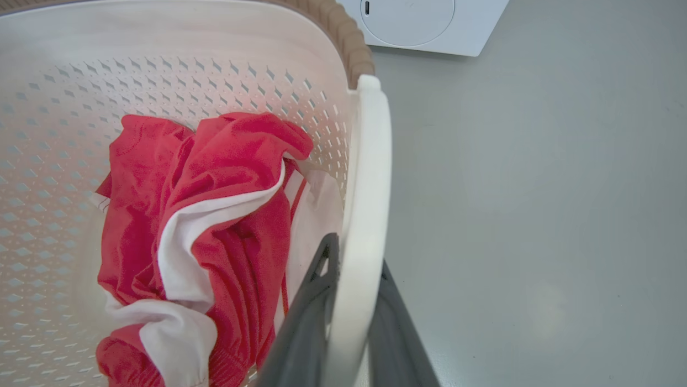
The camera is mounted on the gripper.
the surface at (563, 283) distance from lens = 7.9 in
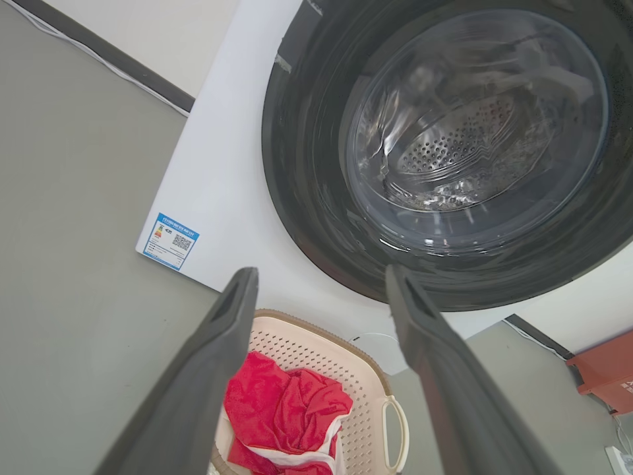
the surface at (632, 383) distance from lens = 46.1 in
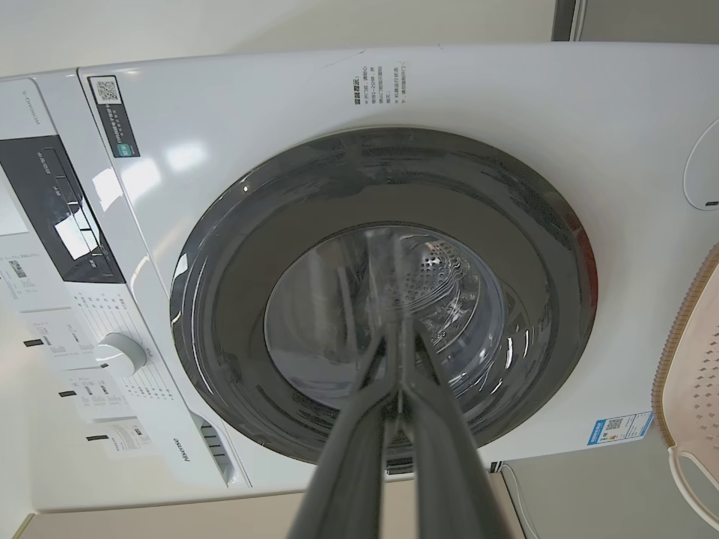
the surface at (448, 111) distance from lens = 13.2 in
